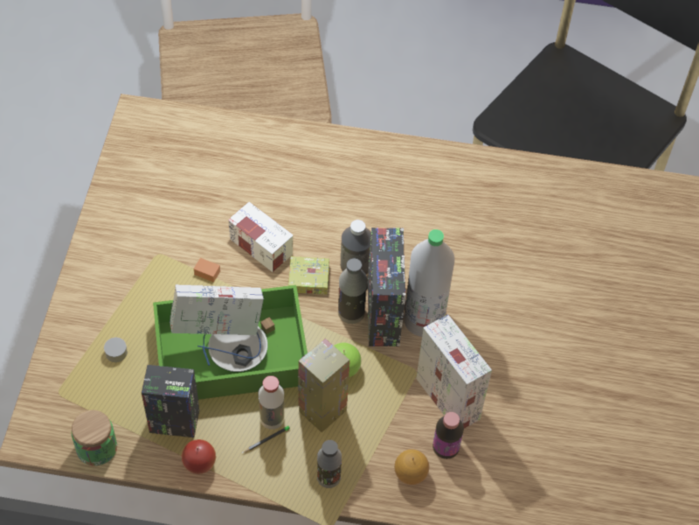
Of the box located at (260, 236) and the point at (349, 104), the one farther from the camera is the point at (349, 104).
Of the jar located at (93, 437) and the point at (151, 492), the one farther from the camera is the point at (151, 492).
The real-world distance between the nut located at (240, 349) and the jar located at (93, 437) is approximately 0.36 metres.
